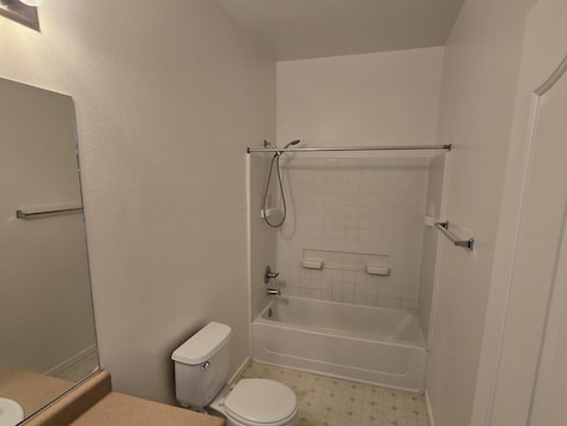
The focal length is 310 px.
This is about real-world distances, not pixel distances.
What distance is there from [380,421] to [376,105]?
2460 millimetres

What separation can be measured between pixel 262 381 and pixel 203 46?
1.95 metres

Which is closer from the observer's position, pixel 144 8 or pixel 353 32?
pixel 144 8

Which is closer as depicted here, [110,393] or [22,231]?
[22,231]

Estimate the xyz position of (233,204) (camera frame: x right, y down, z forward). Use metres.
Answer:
(-0.35, -0.05, 2.24)

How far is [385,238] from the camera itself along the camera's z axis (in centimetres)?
285

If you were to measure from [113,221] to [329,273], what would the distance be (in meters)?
2.20

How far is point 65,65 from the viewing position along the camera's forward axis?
1.06 metres

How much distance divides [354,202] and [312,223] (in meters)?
0.45

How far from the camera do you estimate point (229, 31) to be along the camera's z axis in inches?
82.5

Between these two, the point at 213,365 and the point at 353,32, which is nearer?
the point at 213,365

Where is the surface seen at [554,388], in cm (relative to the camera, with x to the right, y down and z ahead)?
(43, 28, 47)

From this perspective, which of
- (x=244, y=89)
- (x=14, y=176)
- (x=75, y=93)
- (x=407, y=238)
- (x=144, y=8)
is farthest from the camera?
(x=407, y=238)

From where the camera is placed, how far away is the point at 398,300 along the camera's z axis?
112 inches

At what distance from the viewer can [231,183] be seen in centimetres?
219

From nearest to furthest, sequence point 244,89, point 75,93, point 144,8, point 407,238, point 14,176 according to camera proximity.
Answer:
point 14,176 → point 75,93 → point 144,8 → point 244,89 → point 407,238

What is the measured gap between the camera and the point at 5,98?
0.90m

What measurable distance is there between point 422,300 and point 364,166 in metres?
1.28

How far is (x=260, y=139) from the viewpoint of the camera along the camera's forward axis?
2.66 meters

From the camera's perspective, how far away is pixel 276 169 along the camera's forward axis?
3.04 metres

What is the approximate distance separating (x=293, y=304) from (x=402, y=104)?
2084 mm

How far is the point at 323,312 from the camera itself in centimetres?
299

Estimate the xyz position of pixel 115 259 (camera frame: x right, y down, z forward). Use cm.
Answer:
(-68, 19, 124)
